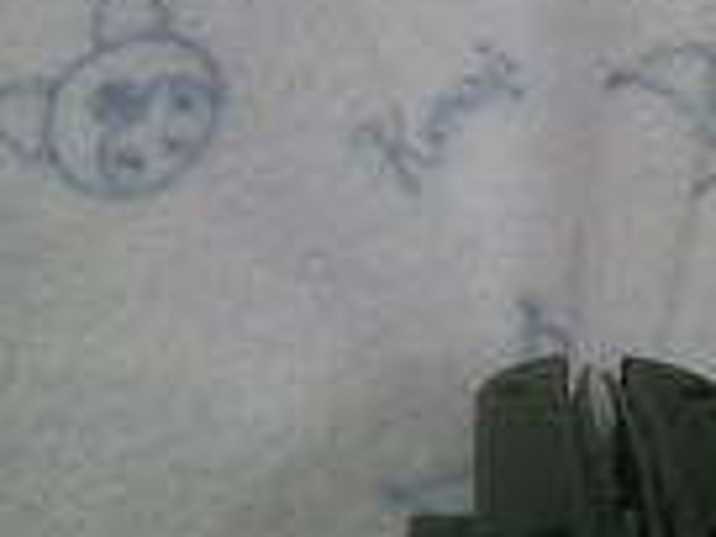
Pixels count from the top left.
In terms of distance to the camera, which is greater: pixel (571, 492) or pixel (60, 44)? pixel (60, 44)
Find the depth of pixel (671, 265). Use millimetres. 139
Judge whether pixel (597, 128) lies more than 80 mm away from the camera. yes
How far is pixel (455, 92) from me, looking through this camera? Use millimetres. 151
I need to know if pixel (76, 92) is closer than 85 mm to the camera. no
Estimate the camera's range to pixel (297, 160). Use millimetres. 141
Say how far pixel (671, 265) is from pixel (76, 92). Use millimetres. 73
